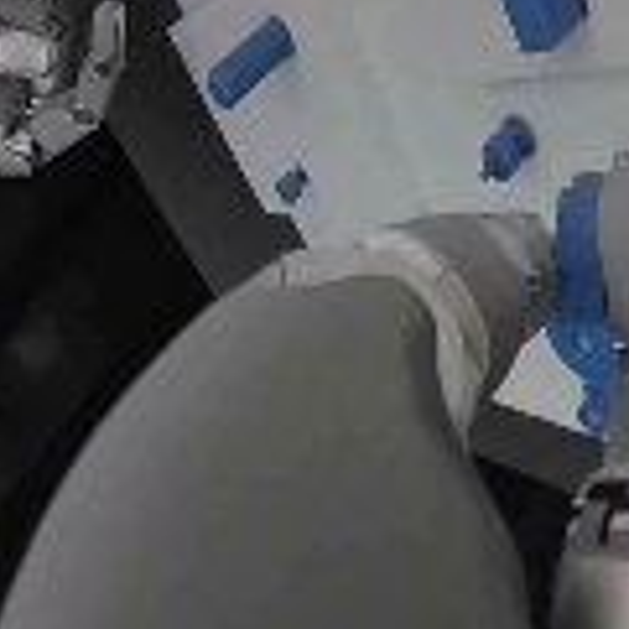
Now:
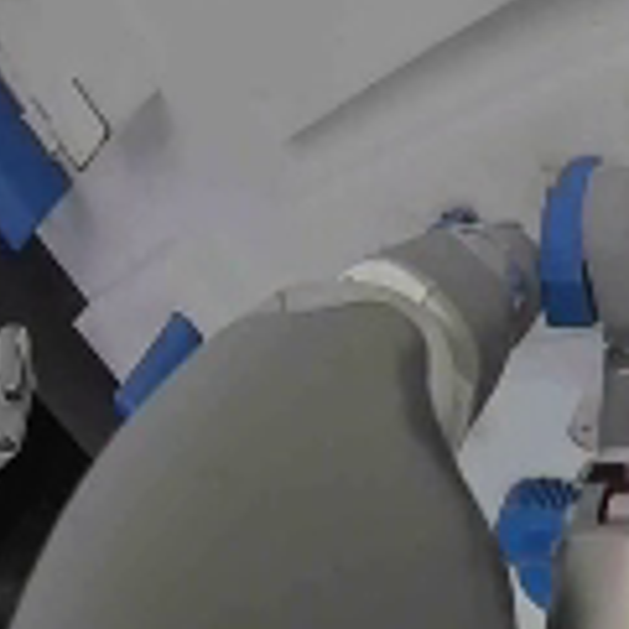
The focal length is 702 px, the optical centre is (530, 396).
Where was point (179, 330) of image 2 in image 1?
[272, 33]
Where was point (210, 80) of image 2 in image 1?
out of view
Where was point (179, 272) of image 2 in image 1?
out of view
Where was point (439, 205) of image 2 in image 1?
out of view
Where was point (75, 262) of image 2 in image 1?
out of view
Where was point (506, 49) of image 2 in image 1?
out of view
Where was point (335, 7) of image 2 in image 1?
out of view
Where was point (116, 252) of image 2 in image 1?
out of view
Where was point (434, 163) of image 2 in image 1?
out of view
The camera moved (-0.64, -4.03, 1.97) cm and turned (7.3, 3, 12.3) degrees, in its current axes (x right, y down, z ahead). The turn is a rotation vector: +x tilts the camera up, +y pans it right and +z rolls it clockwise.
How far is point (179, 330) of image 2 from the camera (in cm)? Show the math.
In image 1: (272, 33)
Lens distortion: too large to triangulate
Estimated depth ≈ 24.4 cm
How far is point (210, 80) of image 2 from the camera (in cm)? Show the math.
In image 1: out of view, so can't triangulate
Estimated depth ≈ 17.8 cm
